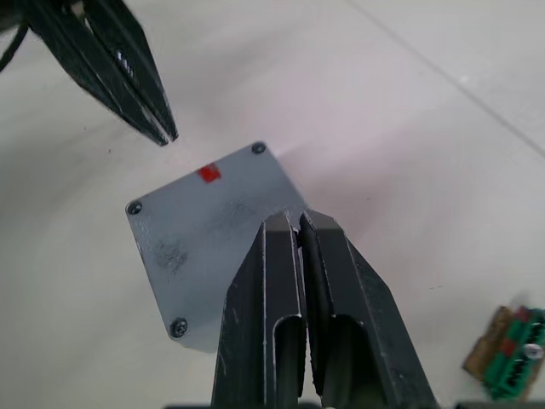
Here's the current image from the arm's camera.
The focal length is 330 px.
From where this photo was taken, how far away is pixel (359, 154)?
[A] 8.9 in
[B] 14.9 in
A
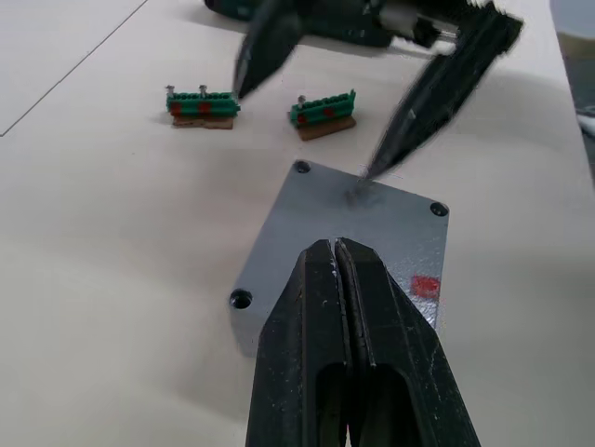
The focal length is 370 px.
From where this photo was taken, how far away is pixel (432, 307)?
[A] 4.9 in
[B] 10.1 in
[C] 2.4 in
A
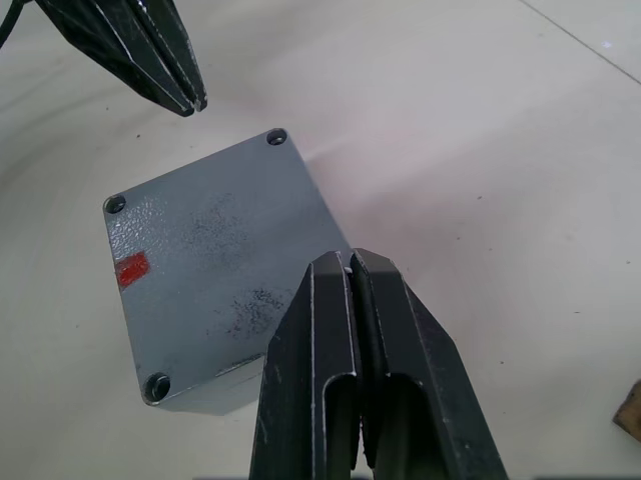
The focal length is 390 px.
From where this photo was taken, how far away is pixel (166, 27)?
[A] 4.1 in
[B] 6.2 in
A
